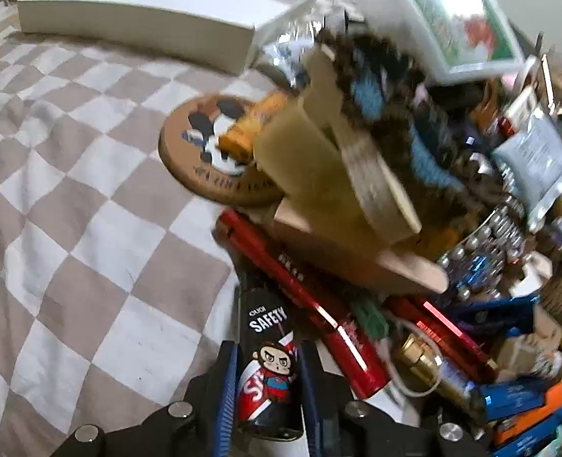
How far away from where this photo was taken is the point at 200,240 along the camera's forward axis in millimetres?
155

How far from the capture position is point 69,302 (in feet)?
0.384

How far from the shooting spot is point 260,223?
161 millimetres

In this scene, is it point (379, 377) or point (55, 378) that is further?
point (379, 377)

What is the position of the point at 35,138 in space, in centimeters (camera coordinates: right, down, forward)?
(-16.4, -6.9, 15.7)

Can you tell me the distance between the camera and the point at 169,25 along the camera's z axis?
21.3 centimetres

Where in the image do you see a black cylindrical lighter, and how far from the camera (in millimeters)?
(269, 360), 105 millimeters

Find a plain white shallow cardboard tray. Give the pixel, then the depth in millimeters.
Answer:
(147, 21), 211 millimeters

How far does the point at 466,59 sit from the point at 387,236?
137 millimetres

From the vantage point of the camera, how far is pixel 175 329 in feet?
0.417

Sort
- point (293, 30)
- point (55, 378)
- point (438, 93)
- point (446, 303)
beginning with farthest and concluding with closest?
point (293, 30) > point (438, 93) > point (446, 303) > point (55, 378)

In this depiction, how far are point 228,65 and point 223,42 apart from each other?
0.022m

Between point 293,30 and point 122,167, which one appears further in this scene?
point 293,30

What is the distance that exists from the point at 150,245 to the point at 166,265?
0.014 m

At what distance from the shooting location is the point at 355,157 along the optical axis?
0.122 metres

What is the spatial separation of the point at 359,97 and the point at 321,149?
2.9 centimetres

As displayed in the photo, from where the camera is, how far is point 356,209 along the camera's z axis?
137mm

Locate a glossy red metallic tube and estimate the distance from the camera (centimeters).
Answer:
[349,346], 14.1 centimeters

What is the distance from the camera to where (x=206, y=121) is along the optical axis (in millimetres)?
194

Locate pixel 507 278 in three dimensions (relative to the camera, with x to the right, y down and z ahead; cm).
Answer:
(14.3, 2.6, 15.6)
